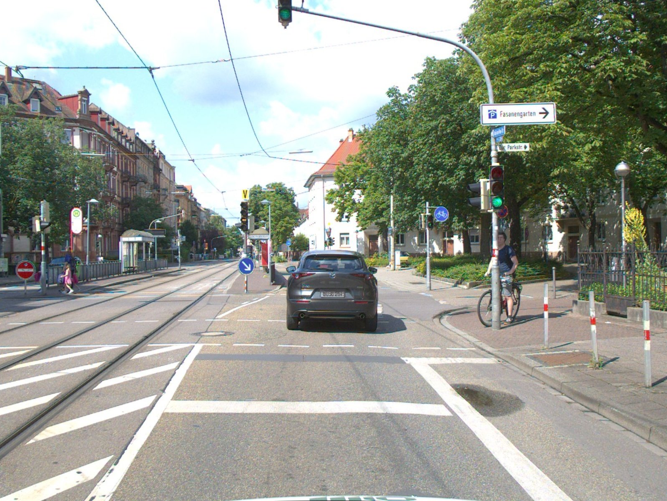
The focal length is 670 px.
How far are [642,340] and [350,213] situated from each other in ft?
215

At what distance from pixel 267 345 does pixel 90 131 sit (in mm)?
72902

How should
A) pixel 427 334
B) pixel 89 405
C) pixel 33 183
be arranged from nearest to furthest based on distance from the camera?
pixel 89 405 < pixel 427 334 < pixel 33 183

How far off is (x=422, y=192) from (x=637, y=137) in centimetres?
1193

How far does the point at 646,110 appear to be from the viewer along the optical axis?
2425 cm

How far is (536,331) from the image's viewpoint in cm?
1225

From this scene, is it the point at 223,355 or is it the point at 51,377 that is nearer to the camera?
the point at 51,377

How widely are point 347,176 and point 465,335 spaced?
6054 cm

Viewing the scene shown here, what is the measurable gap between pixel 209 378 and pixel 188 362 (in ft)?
3.68

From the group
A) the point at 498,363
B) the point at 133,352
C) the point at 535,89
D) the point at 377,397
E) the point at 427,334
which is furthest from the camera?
the point at 535,89

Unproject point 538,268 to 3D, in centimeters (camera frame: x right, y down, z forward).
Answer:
(1023, 86, 3371)

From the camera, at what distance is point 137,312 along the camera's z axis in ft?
56.4

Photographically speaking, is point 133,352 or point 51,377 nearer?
point 51,377

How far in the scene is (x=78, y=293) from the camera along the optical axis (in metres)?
26.0

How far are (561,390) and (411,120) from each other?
26.0m

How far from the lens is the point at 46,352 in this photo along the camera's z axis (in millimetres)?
10330

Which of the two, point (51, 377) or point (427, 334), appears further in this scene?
point (427, 334)

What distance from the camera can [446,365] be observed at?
30.6ft

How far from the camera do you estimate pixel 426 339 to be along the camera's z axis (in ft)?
39.3

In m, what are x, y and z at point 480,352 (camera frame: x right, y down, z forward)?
(2.29, 1.53, 10.58)

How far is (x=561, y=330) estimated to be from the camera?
12230 mm

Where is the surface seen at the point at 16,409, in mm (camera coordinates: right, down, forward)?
(-3063, 1459, 6483)

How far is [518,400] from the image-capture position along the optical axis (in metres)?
7.26
